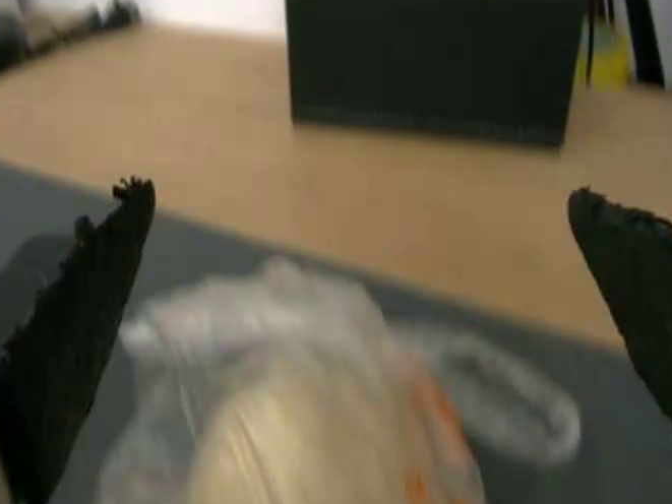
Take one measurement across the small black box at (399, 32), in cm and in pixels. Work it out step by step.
Physical span ≈ 19.1 cm
Edge pixels: (287, 25), (579, 45)
Span in the image = sqrt((579 - 287)^2 + (45 - 25)^2) = 293 px
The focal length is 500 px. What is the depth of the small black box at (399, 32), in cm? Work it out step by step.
Distance = focal length * physical span / span in the image = 500 * 19.1 / 293 = 32.6 cm
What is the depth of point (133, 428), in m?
0.187
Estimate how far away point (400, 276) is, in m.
0.241
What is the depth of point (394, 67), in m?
0.344
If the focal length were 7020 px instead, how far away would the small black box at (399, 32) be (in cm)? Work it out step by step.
Distance = focal length * physical span / span in the image = 7020 * 19.1 / 293 = 457.6 cm
